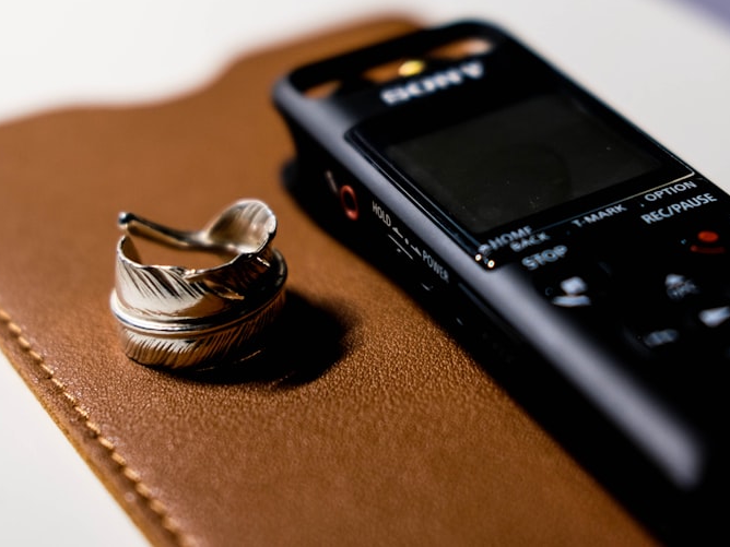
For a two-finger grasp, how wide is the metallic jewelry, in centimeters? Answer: 2.0
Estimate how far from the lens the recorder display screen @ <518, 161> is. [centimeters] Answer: 24.0
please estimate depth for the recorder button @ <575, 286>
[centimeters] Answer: 21.6
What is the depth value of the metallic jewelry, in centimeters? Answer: 22.3
